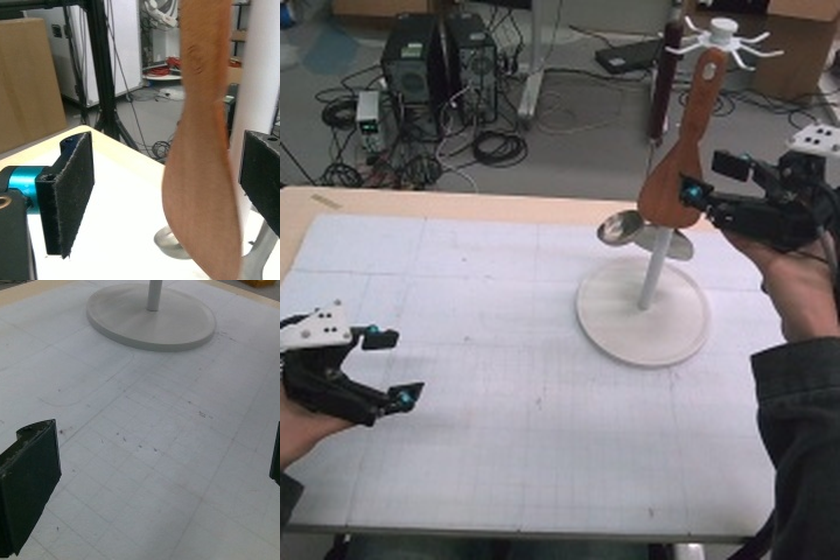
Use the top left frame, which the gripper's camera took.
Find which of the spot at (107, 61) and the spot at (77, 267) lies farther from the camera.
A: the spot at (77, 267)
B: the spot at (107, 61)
B
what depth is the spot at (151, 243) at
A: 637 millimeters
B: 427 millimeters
B
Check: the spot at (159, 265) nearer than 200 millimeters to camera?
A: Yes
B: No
B
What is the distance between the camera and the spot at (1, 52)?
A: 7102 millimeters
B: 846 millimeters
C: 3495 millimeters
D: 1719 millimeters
D
